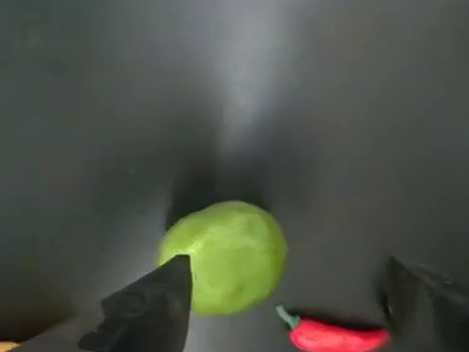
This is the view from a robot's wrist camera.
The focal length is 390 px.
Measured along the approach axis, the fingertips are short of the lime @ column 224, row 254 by 0.031 m.
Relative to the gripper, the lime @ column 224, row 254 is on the left.
